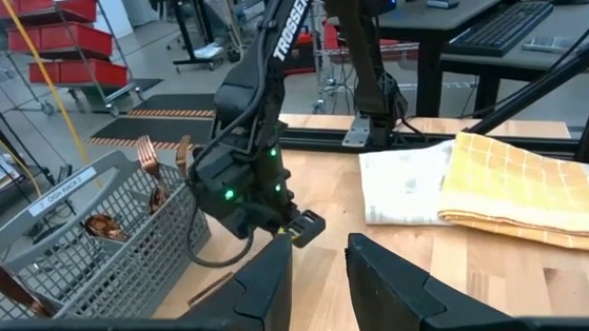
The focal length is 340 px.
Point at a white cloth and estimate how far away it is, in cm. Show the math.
Position in the image: (401, 173)
Edge pixels: (361, 182), (442, 182)
Apparent span = 442 − 361 = 81 px
Actual span ≈ 13.7 cm
Depth = focal length × actual span / apparent span = 340 × 13.7 / 81 = 57.5 cm
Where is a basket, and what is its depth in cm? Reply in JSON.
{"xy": [104, 278], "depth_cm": 43.2}
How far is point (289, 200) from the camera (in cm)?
50.6
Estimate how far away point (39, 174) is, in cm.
270.0
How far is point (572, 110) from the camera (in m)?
2.199
